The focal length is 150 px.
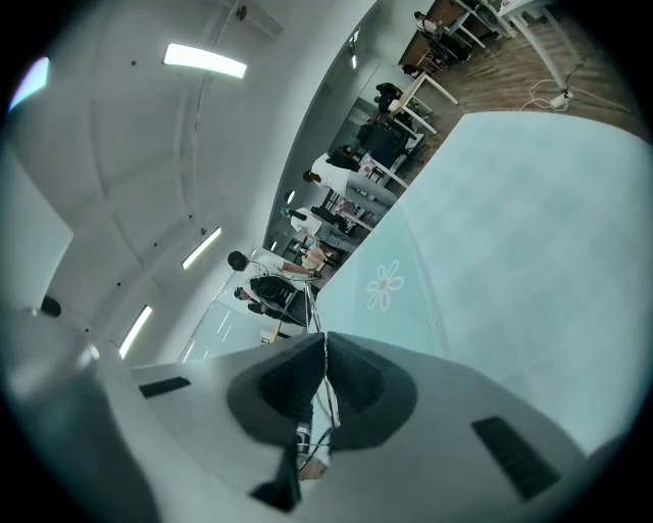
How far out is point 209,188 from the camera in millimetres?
3068

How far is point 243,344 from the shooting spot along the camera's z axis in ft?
9.51

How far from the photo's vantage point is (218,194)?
349.0 centimetres

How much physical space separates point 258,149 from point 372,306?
388.5cm

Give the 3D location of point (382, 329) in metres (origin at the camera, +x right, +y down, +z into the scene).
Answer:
(0.128, 0.159, 0.322)

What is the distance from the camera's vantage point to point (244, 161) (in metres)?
2.98

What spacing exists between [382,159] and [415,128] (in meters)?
1.50

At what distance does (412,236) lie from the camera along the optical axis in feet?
1.23

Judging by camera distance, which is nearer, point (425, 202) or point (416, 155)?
point (425, 202)

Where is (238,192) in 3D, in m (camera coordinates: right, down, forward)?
(-2.309, -1.763, 3.548)

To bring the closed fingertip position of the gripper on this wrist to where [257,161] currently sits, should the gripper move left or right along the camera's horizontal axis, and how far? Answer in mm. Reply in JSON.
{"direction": "left", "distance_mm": 1569}

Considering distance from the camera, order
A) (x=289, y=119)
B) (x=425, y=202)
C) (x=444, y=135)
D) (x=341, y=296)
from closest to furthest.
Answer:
1. (x=425, y=202)
2. (x=341, y=296)
3. (x=444, y=135)
4. (x=289, y=119)

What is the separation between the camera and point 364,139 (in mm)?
2225

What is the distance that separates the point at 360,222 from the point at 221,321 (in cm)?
363.3

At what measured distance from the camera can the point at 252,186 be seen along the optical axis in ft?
11.38

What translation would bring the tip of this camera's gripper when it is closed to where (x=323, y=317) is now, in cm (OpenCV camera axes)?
(-0.3, 21.7, 58.9)

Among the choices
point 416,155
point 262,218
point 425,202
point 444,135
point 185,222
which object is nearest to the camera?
point 425,202

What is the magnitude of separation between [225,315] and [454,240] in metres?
4.09

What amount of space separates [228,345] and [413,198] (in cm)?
393.5

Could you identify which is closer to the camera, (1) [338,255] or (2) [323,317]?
(2) [323,317]

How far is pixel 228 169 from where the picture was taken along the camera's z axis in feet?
9.92

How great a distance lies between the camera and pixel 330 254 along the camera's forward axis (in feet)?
11.36

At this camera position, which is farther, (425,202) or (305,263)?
(305,263)

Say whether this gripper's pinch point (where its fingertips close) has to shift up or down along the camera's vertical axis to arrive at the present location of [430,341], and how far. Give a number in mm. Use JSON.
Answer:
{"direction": "down", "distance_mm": 80}

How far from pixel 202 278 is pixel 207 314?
0.96m

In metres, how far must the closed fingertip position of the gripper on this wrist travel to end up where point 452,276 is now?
0.25

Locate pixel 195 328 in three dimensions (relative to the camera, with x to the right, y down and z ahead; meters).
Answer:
(-2.909, 1.534, 2.649)
